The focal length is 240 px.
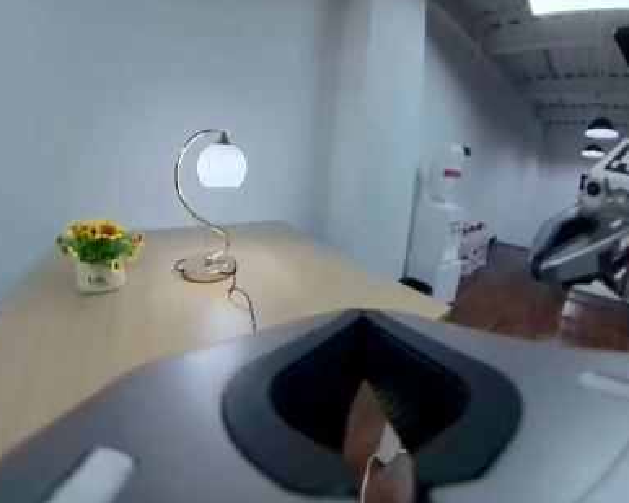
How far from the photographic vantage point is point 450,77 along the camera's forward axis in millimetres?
1621

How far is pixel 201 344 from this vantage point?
42.5 centimetres

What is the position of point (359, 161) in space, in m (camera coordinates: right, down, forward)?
(0.220, -0.440, 1.142)

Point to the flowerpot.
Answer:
[100, 275]

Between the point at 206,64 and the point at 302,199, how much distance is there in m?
0.798

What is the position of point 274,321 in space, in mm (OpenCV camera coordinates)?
(-82, 145, 515)

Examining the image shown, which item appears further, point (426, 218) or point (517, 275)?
point (517, 275)

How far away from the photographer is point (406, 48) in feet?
3.403

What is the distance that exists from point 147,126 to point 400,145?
1.266 metres

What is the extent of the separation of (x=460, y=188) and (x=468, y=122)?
0.695 meters

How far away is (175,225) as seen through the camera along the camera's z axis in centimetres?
101.2

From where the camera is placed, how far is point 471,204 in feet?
8.023

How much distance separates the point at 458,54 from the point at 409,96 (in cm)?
128.5

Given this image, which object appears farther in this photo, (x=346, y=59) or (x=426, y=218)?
(x=426, y=218)

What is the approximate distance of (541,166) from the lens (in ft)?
11.270

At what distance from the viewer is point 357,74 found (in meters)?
1.014

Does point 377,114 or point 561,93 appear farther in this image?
point 561,93

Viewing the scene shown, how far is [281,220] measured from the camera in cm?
126.6
